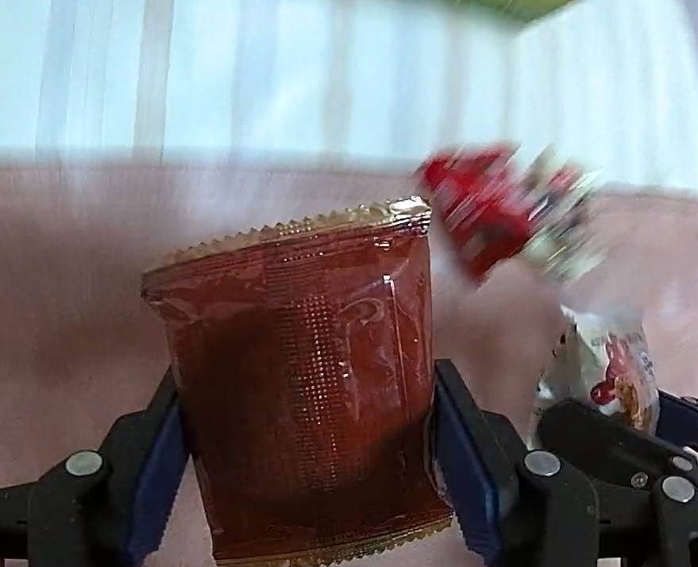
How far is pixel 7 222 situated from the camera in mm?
146

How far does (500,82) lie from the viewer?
0.716 feet

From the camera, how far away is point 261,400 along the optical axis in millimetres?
104

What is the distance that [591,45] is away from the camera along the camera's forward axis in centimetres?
24.5

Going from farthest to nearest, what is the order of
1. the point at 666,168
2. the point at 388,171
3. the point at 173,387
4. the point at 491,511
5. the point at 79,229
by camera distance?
the point at 666,168, the point at 388,171, the point at 79,229, the point at 173,387, the point at 491,511

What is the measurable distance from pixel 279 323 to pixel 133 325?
0.316 feet

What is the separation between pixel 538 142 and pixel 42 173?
22.7 centimetres

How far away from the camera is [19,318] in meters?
0.155

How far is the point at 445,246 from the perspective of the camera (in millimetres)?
218

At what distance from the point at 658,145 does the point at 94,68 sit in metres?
0.328

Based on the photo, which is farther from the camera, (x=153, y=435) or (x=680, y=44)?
(x=680, y=44)

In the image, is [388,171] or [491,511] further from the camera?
[388,171]

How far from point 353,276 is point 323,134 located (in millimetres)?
99

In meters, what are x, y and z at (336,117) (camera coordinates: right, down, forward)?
(-0.005, -0.066, 0.186)

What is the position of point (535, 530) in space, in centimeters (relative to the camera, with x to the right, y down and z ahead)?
(3.2, 4.3, 7.2)

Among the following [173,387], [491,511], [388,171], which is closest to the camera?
[491,511]

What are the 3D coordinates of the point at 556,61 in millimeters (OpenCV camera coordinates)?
(118, -120, 234)

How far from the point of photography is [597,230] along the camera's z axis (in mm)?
250

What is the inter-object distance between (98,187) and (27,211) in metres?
0.029

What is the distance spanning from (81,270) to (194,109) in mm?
73

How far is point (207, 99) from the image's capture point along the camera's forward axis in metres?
0.166

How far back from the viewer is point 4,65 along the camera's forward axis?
133 millimetres

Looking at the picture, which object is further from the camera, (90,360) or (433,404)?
(90,360)
